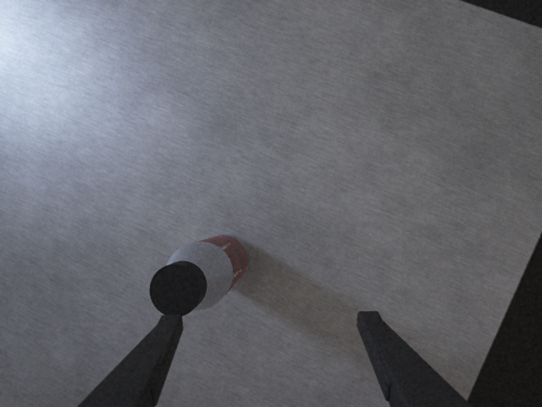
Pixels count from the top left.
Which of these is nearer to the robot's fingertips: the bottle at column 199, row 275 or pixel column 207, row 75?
bottle at column 199, row 275
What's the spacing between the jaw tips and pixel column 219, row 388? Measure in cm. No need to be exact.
22
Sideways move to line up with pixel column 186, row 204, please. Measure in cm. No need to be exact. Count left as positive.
+8
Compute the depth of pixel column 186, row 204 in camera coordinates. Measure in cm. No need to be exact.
32
